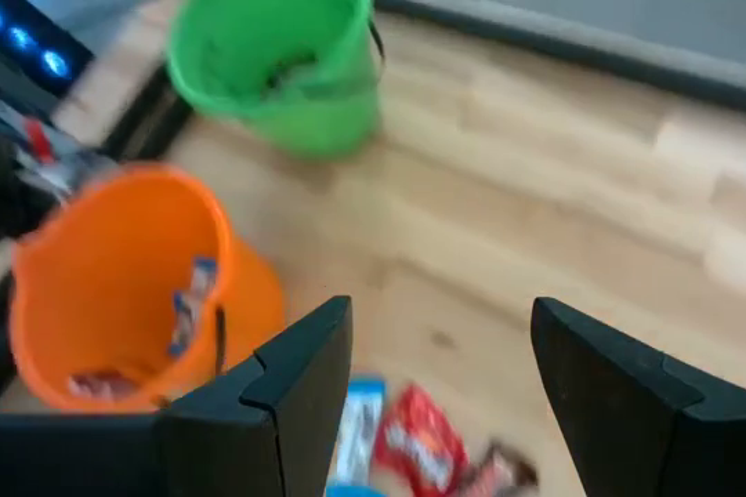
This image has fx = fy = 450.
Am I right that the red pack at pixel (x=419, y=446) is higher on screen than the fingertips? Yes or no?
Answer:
No.
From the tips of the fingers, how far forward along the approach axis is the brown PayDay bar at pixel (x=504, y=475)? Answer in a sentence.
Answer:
The axial distance from the jaws to the brown PayDay bar at pixel (x=504, y=475) is 141 millimetres.
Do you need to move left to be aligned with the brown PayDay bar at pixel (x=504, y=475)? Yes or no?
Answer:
No
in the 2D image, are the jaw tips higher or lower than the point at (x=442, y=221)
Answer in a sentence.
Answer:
In the 2D image, the jaw tips appear lower than the point at (x=442, y=221).
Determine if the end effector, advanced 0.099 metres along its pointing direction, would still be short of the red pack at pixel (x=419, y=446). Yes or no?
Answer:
Yes
